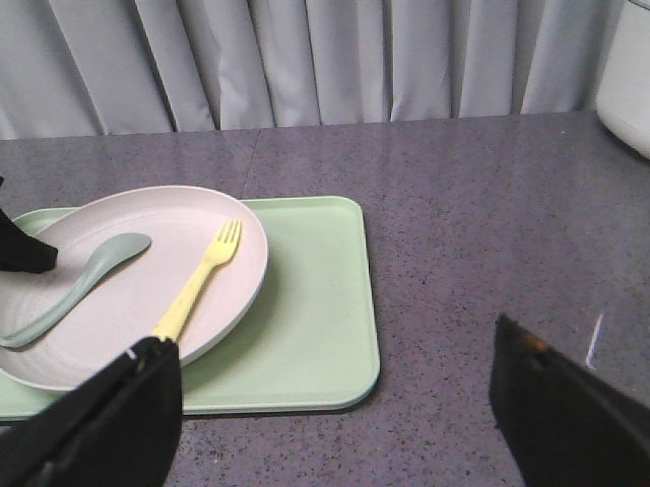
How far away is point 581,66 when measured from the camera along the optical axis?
2.255ft

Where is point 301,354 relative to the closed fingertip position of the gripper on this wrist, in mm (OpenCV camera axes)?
(-19, 61, 261)

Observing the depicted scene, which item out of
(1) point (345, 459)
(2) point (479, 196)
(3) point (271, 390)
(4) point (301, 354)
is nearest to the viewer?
(1) point (345, 459)

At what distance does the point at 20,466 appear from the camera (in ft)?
0.218

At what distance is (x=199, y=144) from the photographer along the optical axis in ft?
2.309

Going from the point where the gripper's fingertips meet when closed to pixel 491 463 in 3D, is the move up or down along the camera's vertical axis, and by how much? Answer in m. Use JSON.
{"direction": "down", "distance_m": 0.108}

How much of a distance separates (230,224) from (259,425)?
21.0 cm

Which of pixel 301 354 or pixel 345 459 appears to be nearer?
pixel 345 459

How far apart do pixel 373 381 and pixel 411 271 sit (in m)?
0.137

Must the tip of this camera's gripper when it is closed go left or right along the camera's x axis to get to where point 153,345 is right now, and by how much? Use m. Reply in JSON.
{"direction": "left", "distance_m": 0.038}

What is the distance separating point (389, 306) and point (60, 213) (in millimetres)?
379

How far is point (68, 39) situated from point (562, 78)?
2.197 feet

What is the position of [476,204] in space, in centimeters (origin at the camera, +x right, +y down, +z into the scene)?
(16.6, -2.9, 53.8)

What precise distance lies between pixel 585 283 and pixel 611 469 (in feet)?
1.320

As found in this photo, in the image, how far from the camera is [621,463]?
6.8cm

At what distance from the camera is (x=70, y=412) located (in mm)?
81

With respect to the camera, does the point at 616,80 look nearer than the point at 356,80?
Yes

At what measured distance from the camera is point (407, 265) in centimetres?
46.1

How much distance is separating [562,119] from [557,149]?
10.0 centimetres

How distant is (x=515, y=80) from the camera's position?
714 mm

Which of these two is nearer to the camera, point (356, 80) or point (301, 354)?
point (301, 354)

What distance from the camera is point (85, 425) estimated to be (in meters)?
0.078

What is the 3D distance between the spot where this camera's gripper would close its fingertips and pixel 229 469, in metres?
0.232

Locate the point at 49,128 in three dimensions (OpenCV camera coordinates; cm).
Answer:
(-40.8, -15.5, 75.6)

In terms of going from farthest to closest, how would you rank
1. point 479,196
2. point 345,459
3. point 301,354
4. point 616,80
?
point 616,80 → point 479,196 → point 301,354 → point 345,459

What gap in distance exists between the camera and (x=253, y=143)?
69.8 centimetres

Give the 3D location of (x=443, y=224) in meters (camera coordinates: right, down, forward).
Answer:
(0.124, -0.007, 0.511)
